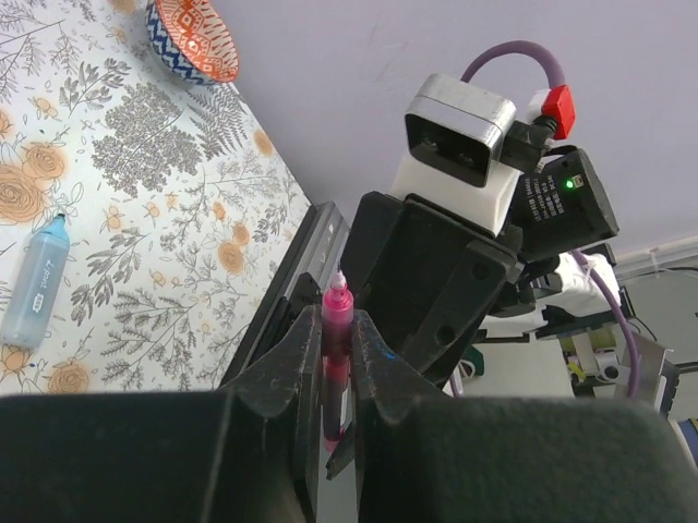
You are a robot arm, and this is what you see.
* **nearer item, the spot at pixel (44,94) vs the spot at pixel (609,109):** The spot at pixel (44,94)
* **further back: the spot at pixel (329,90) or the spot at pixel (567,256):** The spot at pixel (329,90)
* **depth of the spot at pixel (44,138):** 334 millimeters
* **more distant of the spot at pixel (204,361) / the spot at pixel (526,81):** The spot at pixel (526,81)
